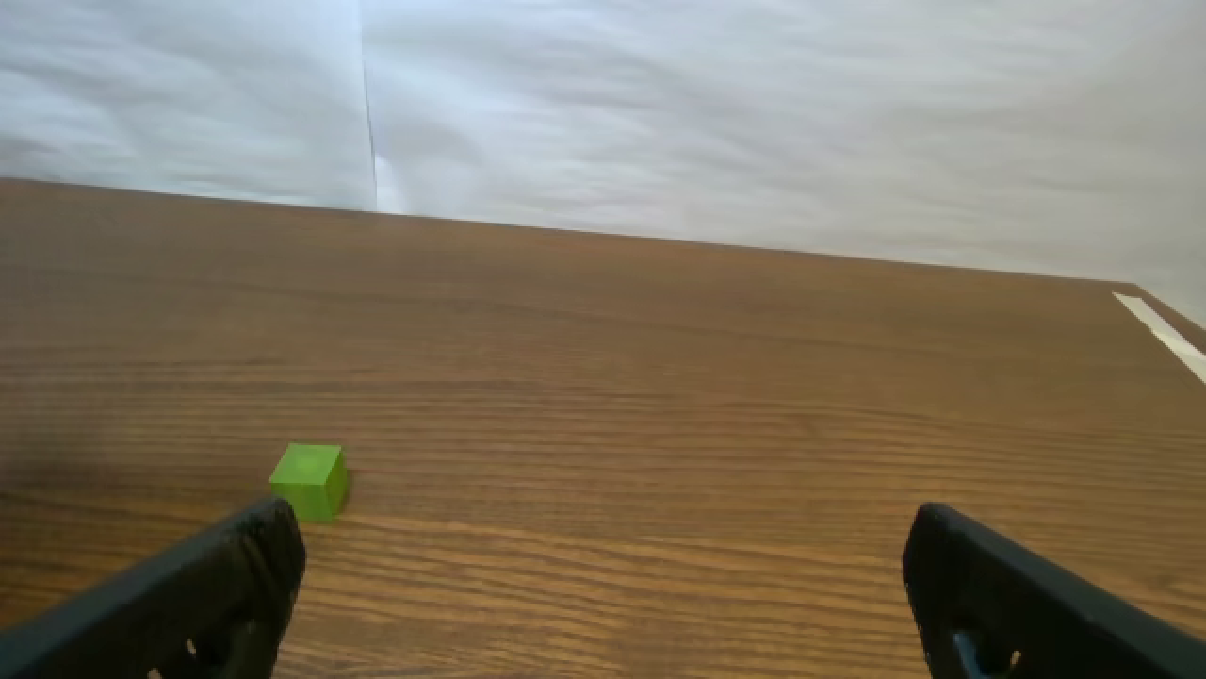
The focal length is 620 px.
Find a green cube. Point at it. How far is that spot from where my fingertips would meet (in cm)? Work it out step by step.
Where the fingertips would meet: at (602, 536), depth ≈ 9.9 cm
Green cube: at (308, 481), depth ≈ 29.6 cm
Forward = object depth − fingertip depth = 29.6 − 9.9 = 19.7 cm
Right of the fingertips ≈ -14.1 cm
Down from the fingertips ≈ 3.5 cm
Distance = √(forward² + right² + down²) = √(19.7² + (-14.1)² + 3.5²) = 24.5 cm
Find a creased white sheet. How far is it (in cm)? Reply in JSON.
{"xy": [178, 97], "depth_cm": 57.5}
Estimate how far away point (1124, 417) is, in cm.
44.4
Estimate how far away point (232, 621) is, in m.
0.083
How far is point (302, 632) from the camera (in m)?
0.255
